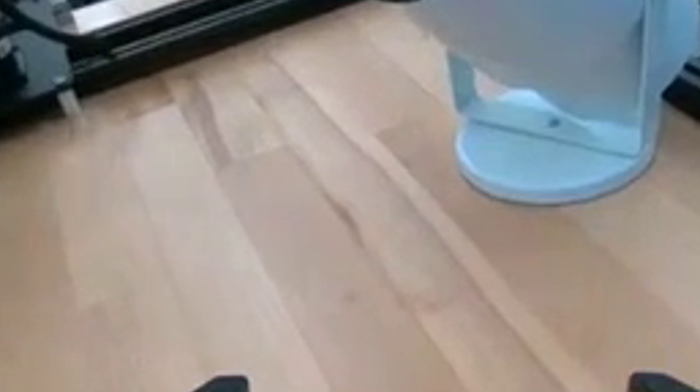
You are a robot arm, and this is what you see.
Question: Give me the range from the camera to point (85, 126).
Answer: The camera is 61.2 cm from point (85, 126).

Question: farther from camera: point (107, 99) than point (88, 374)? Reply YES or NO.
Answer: YES

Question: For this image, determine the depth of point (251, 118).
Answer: That's 57.2 cm.

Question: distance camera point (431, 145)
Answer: It's 50.4 cm away.

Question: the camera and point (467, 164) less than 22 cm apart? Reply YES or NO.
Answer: NO

